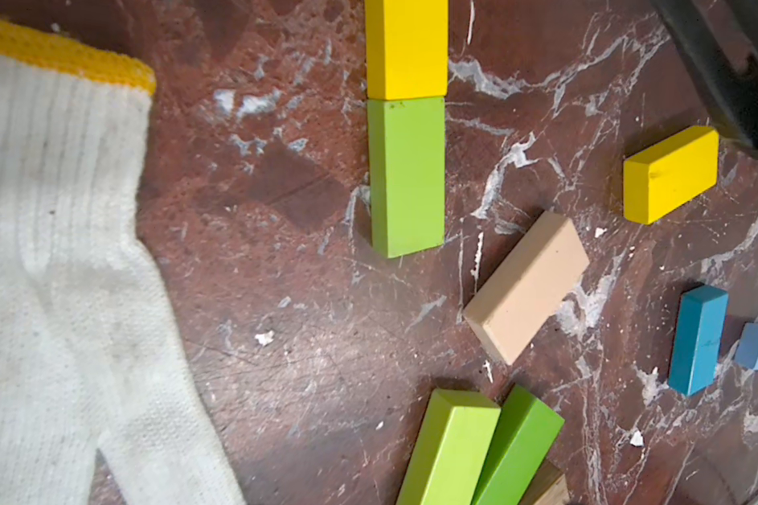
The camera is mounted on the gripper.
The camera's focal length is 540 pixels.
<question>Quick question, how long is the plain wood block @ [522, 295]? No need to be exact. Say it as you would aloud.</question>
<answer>Six centimetres.</answer>
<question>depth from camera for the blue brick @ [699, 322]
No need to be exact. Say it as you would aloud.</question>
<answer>Thirty-two centimetres.</answer>
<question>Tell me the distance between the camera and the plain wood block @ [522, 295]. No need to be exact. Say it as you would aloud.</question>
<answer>Twenty-three centimetres.</answer>
